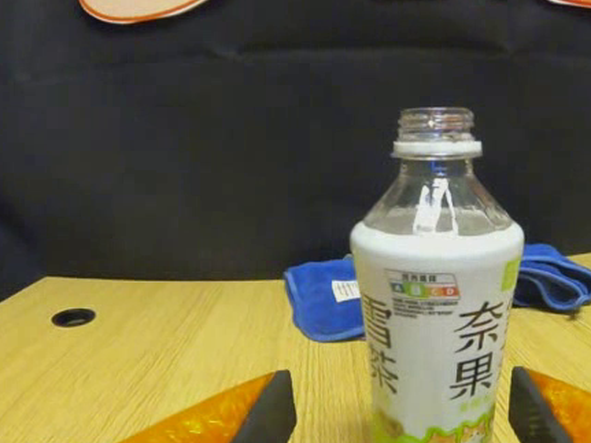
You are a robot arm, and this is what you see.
Between the surface at 189,62 and the surface at 48,229, the lens is nearest to the surface at 189,62.
The surface at 39,102 is at a depth of 49 cm.
The 3D distance between the surface at 202,144 and the surface at 48,229 comes to 28 cm.
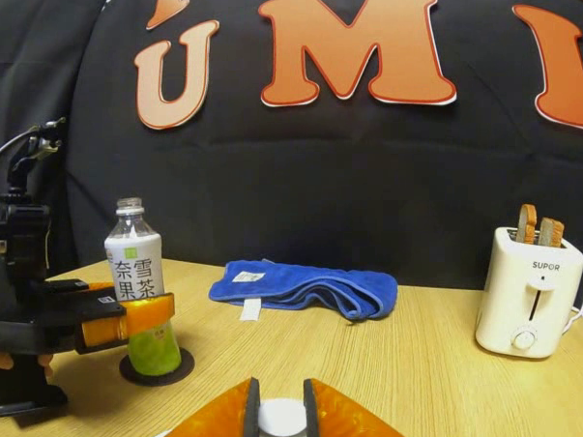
Between the surface at 51,100 and the surface at 514,179, the lens is nearest to the surface at 514,179.
The surface at 23,334 is at a depth of 13 cm.
The 3D distance between the surface at 228,48 and the surface at 184,118 comes to 21 cm.
